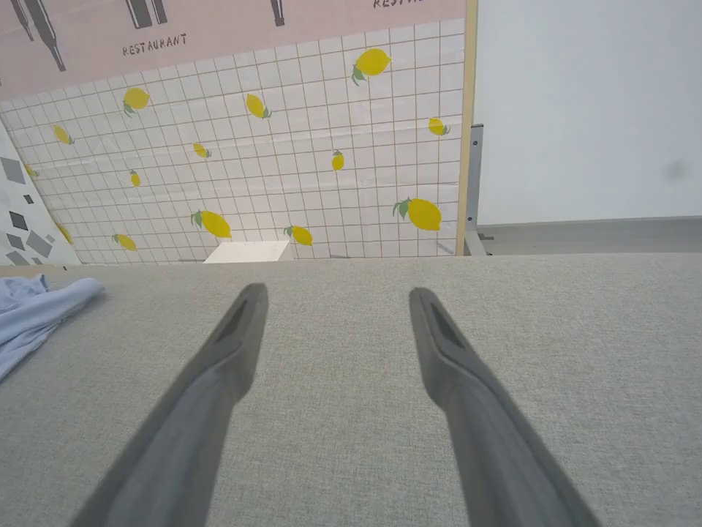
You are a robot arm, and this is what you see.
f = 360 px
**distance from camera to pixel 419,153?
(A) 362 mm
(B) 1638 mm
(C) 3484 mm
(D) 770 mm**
(D)

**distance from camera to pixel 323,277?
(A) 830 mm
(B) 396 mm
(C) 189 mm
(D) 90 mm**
(B)

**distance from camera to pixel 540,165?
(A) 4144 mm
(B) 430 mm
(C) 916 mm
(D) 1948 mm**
(C)

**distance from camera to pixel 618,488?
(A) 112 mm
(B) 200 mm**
(B)

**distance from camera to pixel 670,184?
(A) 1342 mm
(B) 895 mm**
(B)

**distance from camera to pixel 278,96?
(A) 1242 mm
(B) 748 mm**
(B)

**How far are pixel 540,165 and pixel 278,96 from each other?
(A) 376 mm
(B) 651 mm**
(B)

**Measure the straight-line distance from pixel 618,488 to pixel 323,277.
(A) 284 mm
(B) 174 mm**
(A)

